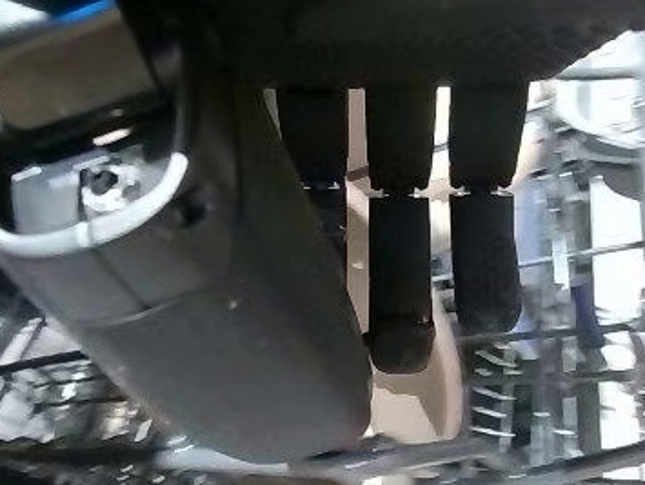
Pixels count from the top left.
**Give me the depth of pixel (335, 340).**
Approximately 8.5 centimeters.

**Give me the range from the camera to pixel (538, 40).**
7.1 centimeters from the camera.

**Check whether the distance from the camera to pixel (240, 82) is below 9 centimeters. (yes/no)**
yes

